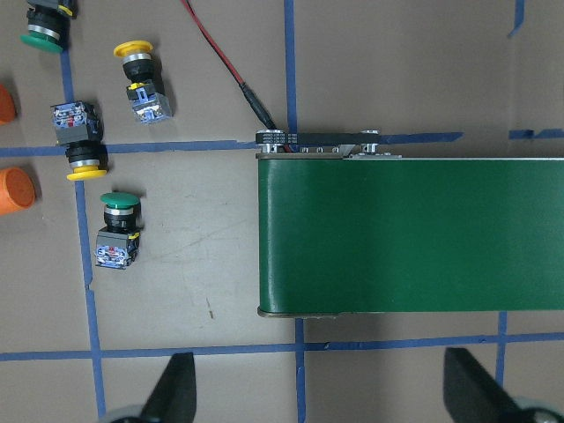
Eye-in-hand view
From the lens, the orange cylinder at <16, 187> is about 42.5 cm away.
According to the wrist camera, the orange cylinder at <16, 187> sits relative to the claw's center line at 5.4 cm up.
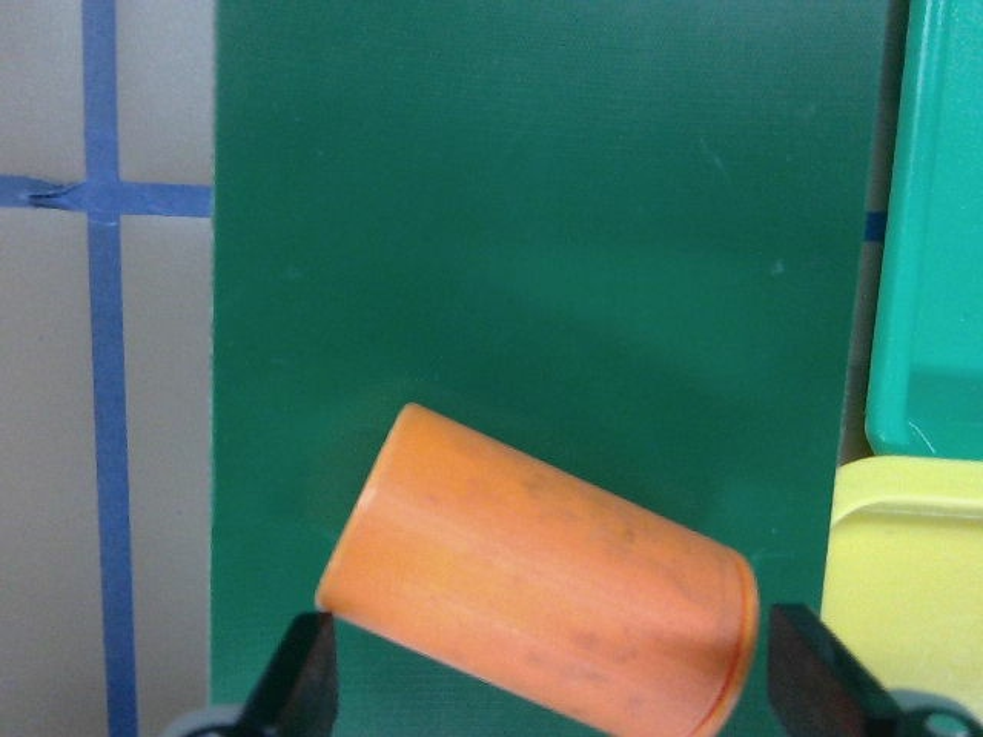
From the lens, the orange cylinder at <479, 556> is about 13.5 cm away.
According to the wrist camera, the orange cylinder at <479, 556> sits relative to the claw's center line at 2.5 cm up.
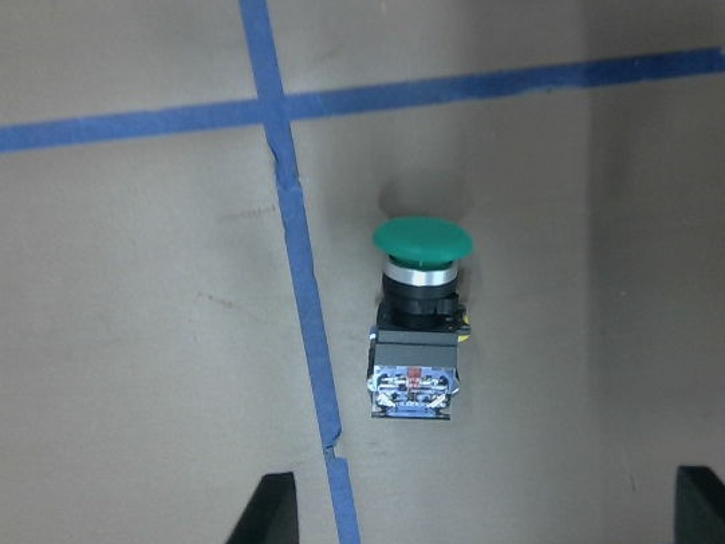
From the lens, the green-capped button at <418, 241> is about 23.1 cm away.
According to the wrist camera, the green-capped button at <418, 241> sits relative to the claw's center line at 5.6 cm up.
